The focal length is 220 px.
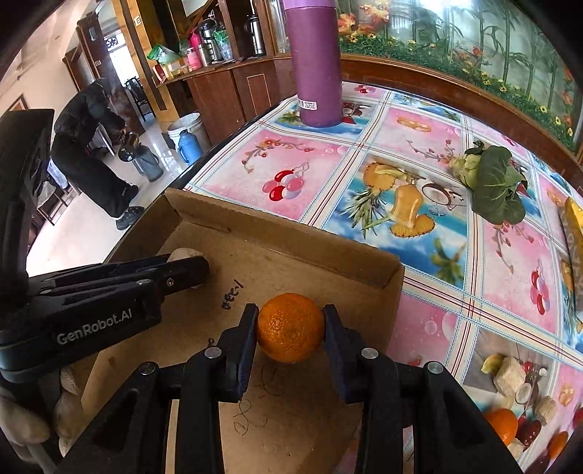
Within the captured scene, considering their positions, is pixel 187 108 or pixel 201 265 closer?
pixel 201 265

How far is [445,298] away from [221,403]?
0.556 ft

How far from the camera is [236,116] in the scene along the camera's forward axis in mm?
1190

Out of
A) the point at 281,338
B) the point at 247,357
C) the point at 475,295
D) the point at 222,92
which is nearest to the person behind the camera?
the point at 247,357

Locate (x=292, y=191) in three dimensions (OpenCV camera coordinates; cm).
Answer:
(0.4, -5.7, 20.8)

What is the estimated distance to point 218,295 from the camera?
6.10 inches

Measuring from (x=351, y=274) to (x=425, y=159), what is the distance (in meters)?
0.190

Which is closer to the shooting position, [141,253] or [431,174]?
[141,253]

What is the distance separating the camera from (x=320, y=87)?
0.744 feet

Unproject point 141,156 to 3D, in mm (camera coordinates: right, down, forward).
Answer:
(-1188, -768, 1414)

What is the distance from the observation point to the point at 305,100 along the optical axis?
0.250 metres

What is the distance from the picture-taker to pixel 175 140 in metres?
1.403

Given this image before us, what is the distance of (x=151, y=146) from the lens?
2.137m

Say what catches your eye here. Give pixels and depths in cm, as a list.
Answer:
- cardboard box [255,252]: 17.0 cm
- orange [290,327]: 10.5 cm
- tablecloth [419,175]: 20.0 cm

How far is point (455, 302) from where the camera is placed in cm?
12.8

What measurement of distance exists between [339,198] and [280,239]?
0.078m

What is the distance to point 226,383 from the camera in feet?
0.212

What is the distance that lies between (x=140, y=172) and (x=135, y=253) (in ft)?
6.367
